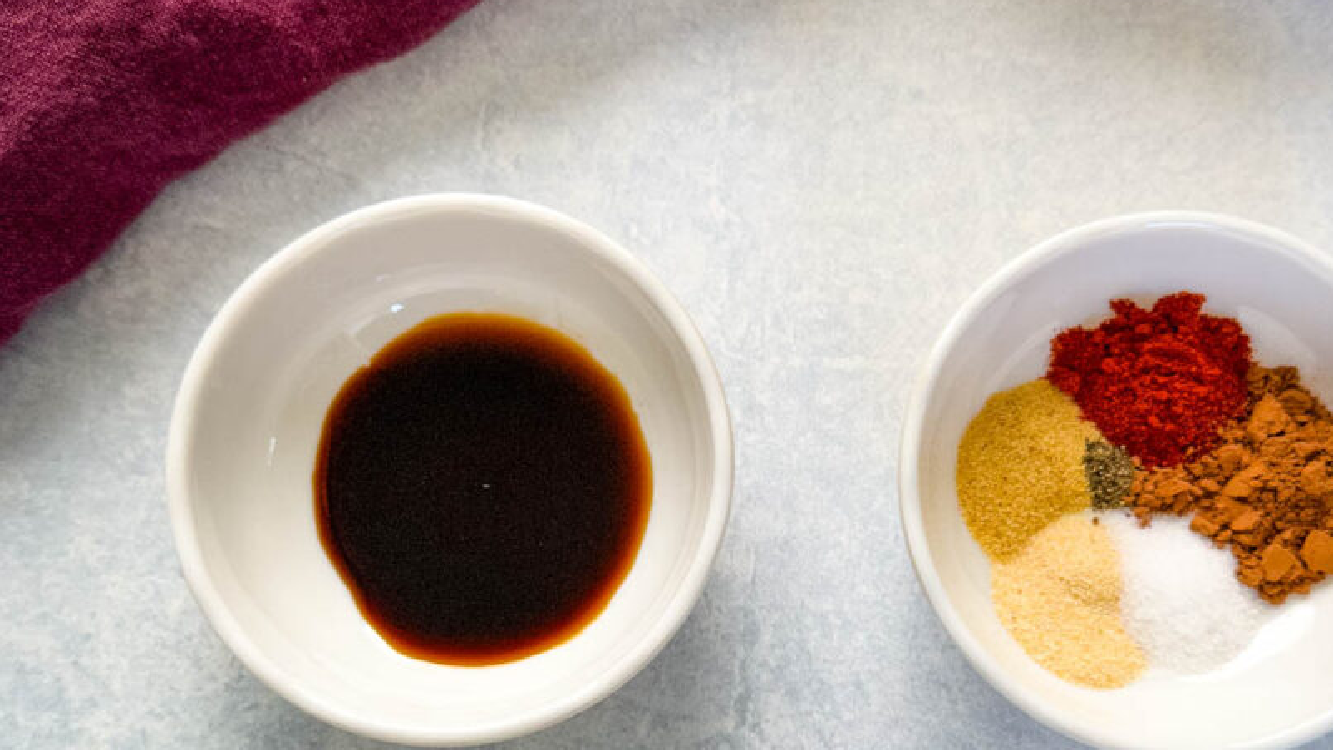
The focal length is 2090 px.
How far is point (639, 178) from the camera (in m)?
0.36
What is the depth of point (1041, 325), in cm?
35.0
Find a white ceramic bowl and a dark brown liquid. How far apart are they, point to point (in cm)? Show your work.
White ceramic bowl: pixel (295, 393), depth ≈ 34.4 cm
Dark brown liquid: pixel (482, 489), depth ≈ 34.4 cm
Gap across the image ≈ 3.5 cm
Depth gap = 34.4 − 34.4 = 0.0 cm
Straight-line distance = √(gap across the image² + depth gap²) = √(3.5² + 0.0²) = 3.5 cm
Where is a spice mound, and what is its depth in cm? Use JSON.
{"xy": [1151, 464], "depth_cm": 34.1}
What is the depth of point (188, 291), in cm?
35.7
